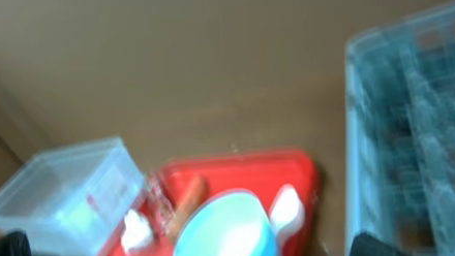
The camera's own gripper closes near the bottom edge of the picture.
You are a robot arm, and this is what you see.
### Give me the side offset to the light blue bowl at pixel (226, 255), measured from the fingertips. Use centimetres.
4 right

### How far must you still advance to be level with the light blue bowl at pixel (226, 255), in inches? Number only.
9

